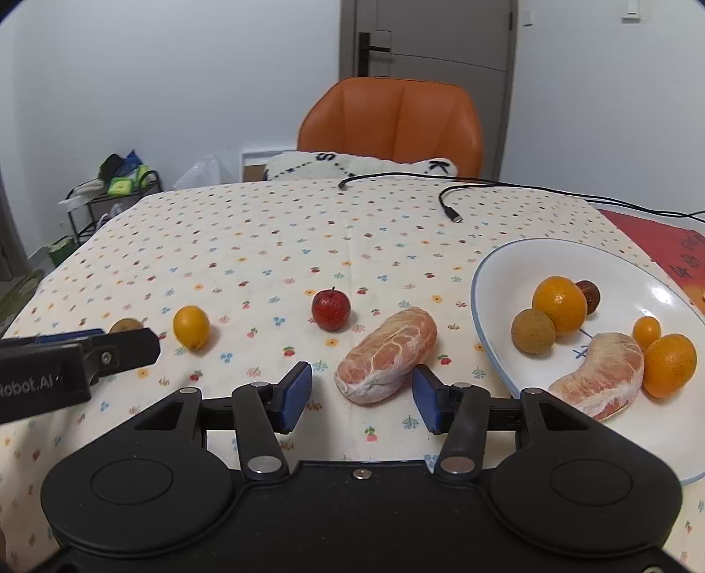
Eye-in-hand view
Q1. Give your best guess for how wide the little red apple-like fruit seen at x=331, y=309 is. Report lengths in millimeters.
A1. Best guess: 24 mm.

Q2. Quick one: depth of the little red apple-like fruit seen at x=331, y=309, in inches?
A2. It's about 7.7 in away.

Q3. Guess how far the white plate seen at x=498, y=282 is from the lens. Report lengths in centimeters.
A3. Estimated at 19.5 cm.

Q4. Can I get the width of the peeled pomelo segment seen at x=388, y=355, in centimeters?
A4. 3.0 cm wide.

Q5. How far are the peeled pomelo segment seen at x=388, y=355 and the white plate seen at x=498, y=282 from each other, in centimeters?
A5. Approximately 9.1 cm.

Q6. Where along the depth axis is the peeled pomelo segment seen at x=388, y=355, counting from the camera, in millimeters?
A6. I'd estimate 155 mm.

